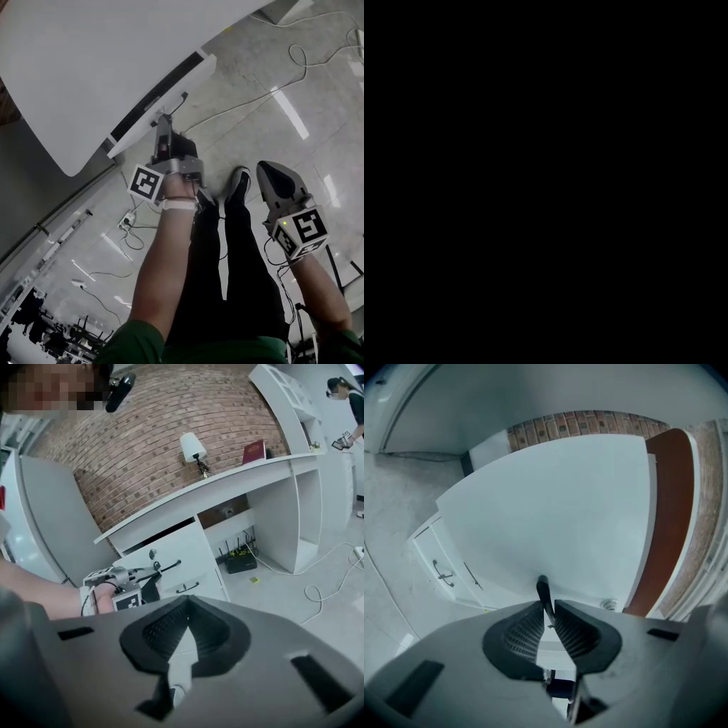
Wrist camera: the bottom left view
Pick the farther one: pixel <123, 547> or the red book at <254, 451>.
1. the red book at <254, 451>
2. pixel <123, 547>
1
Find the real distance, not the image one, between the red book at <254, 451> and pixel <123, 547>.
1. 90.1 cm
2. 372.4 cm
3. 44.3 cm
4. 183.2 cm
1
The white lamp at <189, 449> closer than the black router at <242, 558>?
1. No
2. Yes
2
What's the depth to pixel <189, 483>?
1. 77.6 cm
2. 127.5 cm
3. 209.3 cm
1
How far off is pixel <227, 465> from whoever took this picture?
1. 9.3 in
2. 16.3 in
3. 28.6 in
3
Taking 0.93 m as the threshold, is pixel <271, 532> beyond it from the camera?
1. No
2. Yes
1
